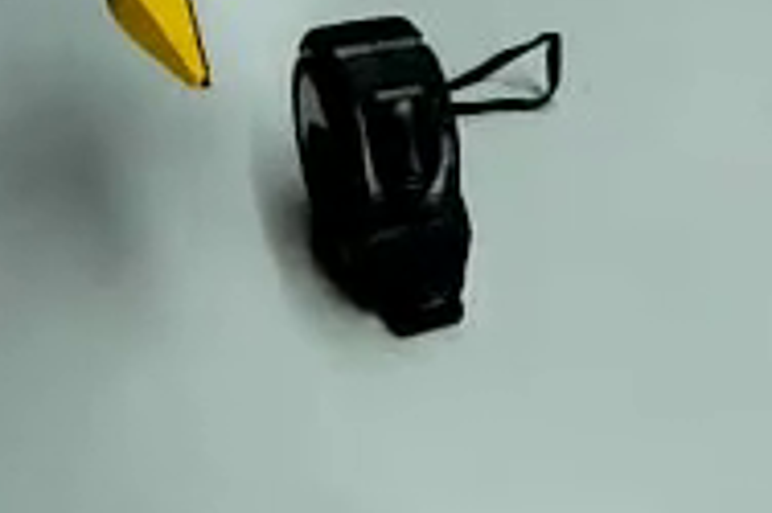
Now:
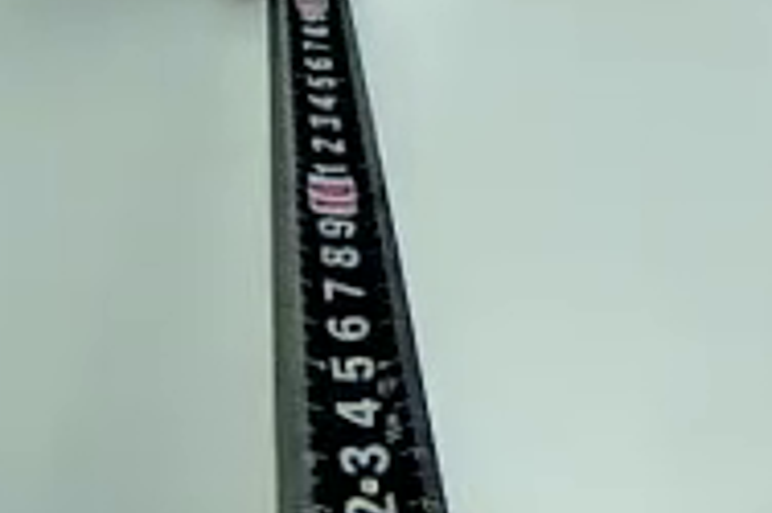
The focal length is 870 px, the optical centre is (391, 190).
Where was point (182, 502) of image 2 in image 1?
out of view
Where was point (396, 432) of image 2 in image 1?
out of view
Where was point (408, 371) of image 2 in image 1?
out of view
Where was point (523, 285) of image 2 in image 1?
out of view
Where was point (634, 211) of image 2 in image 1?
out of view
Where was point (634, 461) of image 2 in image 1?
out of view
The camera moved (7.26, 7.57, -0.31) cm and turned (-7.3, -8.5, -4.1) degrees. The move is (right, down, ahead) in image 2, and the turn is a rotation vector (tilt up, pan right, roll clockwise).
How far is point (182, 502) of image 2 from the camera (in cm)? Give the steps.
Match in image 1: out of view, so can't triangulate
Estimated depth ≈ 15.2 cm
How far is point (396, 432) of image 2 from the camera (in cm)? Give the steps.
Match in image 1: out of view, so can't triangulate
Estimated depth ≈ 15.0 cm
